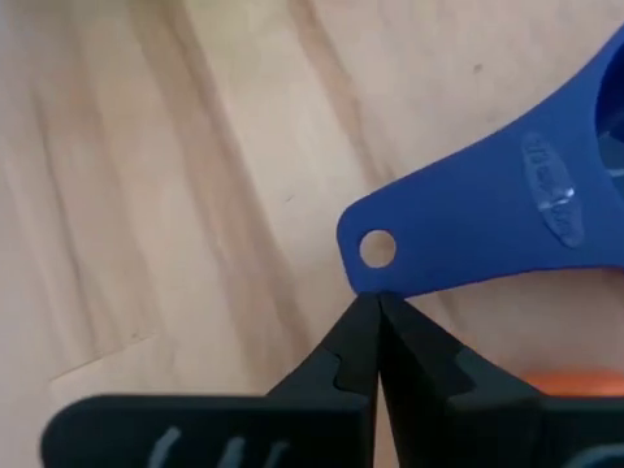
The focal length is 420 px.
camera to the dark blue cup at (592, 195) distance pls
80 mm
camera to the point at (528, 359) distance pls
122 mm
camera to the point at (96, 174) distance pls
161 mm
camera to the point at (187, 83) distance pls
161 mm
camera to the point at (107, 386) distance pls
144 mm
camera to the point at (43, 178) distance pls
165 mm
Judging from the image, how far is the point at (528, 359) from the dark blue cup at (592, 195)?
63 mm
